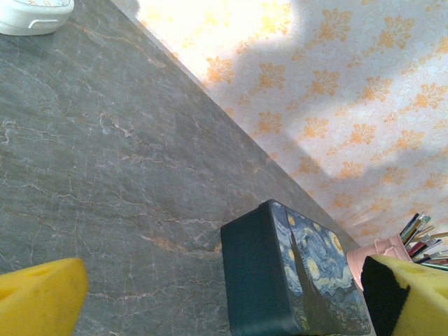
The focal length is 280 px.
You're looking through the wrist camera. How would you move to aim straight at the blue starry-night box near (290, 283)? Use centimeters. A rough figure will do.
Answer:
You point straight at the blue starry-night box after moving 6cm to the right and 13cm down.
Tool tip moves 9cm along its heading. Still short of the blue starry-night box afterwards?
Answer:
Yes
